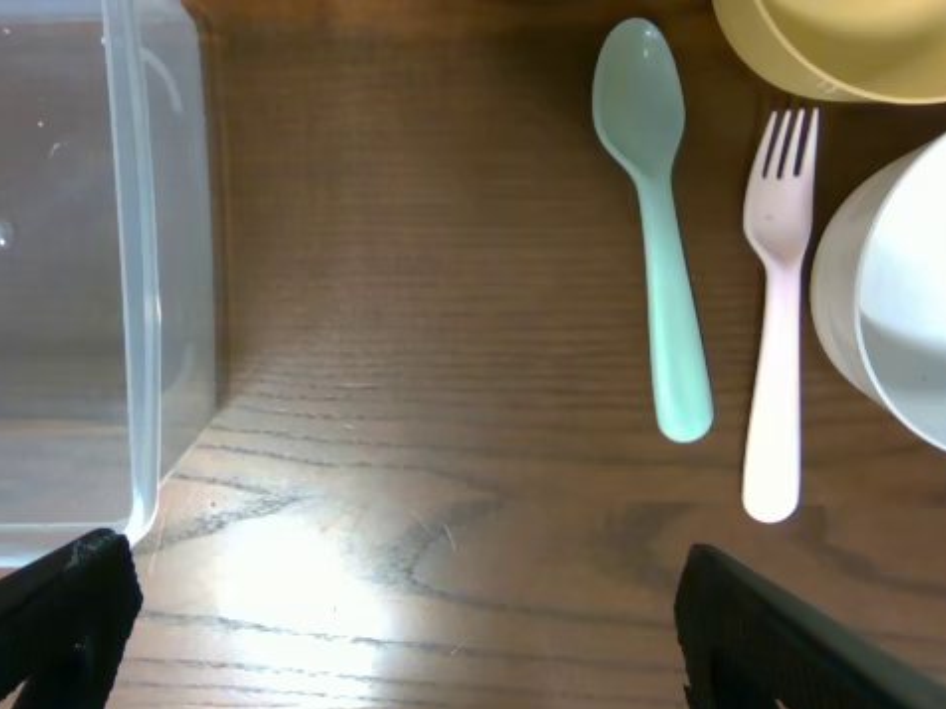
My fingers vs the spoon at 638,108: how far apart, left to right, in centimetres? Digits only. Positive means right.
8.7
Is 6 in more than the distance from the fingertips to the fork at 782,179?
No.
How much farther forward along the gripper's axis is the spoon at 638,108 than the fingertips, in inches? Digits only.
7.1
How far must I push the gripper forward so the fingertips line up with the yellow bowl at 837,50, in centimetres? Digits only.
19.1
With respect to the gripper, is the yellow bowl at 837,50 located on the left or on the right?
right
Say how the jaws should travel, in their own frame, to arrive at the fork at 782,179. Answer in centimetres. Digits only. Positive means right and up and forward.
(14.4, 3.1, 17.7)
